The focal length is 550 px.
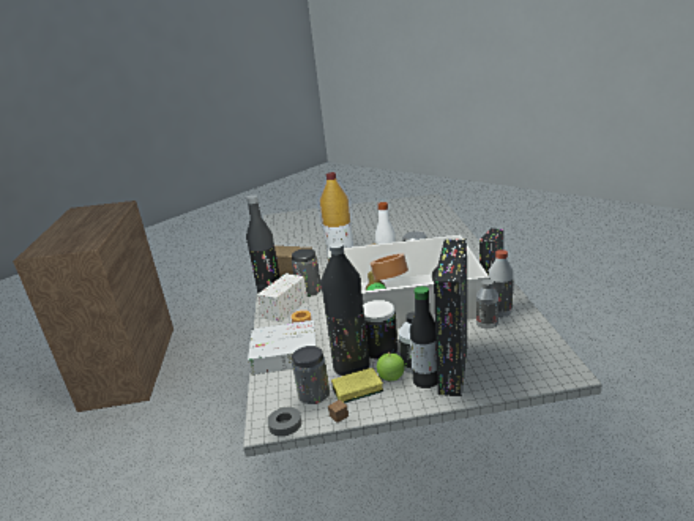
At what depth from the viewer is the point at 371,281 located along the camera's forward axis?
1569 mm

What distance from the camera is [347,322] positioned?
3.972 feet

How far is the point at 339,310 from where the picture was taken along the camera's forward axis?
1.198 m

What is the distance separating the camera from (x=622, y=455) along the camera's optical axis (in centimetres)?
179.4

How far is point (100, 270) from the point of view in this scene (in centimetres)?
215.8

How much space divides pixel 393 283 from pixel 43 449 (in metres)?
1.557

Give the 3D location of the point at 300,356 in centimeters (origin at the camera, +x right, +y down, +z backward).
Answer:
(-9.8, 20.2, -117.0)

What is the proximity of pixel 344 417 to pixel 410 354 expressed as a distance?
21.0cm

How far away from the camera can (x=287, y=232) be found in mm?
2169

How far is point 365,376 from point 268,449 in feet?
0.840

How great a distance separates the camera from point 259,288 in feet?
5.522

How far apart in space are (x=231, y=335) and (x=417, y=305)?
1876mm

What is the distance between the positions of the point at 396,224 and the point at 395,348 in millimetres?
886

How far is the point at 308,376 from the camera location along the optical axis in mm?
1156

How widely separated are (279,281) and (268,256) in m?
0.094

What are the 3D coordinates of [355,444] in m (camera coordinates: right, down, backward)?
(0.031, 0.678, -2.011)

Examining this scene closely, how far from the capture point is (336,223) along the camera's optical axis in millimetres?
1723

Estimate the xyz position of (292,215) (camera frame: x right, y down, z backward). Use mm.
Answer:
(-225, -185, -2351)
